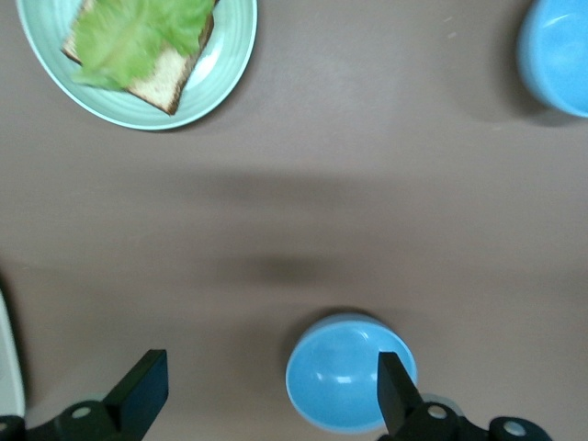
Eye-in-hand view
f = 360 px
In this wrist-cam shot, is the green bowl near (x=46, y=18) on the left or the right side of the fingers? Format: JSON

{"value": "left"}

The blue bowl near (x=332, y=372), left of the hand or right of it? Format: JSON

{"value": "right"}

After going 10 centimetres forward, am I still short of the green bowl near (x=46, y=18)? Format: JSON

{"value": true}

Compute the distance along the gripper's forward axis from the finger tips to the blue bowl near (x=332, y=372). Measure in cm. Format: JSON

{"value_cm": 23}

